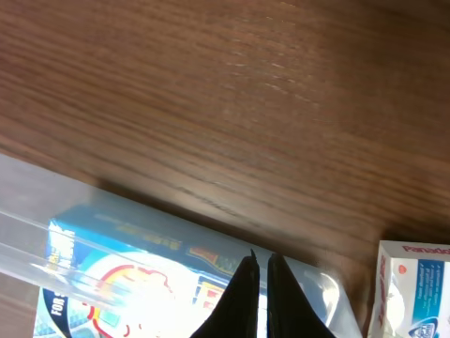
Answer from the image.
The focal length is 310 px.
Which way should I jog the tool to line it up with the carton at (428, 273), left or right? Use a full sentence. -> In this image, the carton at (428, 273) sits on the gripper's right.
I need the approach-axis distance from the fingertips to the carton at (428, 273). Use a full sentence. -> The along-axis distance from the fingertips to the carton at (428, 273) works out to 58 millimetres.
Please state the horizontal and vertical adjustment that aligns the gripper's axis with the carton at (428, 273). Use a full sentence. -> It's 93 millimetres right and 53 millimetres down in the gripper's frame.
